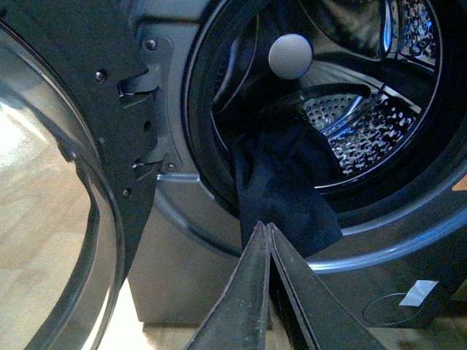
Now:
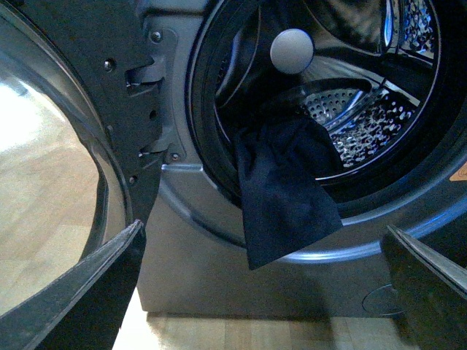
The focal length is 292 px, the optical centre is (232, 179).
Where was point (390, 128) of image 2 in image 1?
[390, 134]
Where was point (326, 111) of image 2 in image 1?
[325, 117]
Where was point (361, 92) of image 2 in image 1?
[360, 97]
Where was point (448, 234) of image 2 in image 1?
[450, 244]
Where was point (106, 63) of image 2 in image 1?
[98, 73]
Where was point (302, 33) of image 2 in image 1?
[300, 38]
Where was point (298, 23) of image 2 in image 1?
[297, 28]
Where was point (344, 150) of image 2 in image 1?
[343, 156]
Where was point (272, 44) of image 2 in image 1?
[270, 49]
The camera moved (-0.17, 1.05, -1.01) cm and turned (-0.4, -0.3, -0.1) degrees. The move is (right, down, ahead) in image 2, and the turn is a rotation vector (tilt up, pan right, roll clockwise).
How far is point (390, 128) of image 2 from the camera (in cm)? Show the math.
Same point in image 1: (390, 134)
Lens distortion: small
Without the rotation = (390, 134) rotated by (0.4, 0.3, 0.1) degrees = (392, 132)
Shift in y = 132 − 128 = 4 px, too small to triangulate
Depth by eye ≈ 66.8 cm
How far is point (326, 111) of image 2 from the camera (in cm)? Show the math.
Same point in image 1: (325, 117)
Lens distortion: small
Without the rotation = (325, 117) rotated by (0.4, 0.3, 0.1) degrees = (327, 115)
Shift in y = 115 − 111 = 4 px, too small to triangulate
Depth by eye ≈ 80.5 cm
